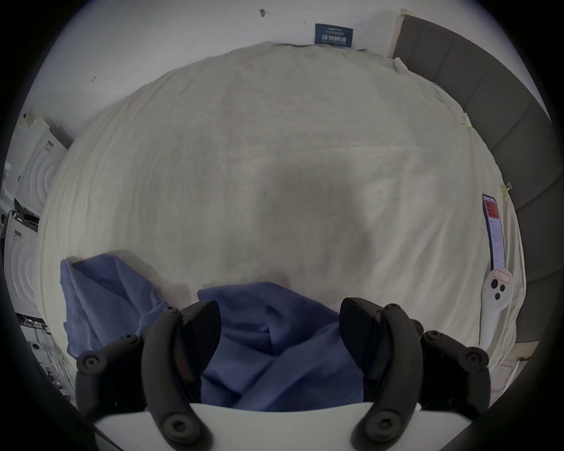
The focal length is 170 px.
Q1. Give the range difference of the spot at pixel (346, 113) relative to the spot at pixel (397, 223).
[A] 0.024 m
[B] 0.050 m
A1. B

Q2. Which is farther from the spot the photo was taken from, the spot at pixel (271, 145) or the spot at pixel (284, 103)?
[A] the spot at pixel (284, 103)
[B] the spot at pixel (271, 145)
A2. A

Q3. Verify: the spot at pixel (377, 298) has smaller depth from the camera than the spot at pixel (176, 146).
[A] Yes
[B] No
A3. A

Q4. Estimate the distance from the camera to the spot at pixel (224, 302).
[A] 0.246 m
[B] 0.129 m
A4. B

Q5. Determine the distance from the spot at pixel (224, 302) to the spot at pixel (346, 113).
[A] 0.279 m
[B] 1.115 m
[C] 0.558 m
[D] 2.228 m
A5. A

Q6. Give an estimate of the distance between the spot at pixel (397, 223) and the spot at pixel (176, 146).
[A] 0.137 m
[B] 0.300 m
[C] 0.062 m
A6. B

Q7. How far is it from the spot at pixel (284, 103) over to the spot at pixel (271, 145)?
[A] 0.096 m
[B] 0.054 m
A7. A

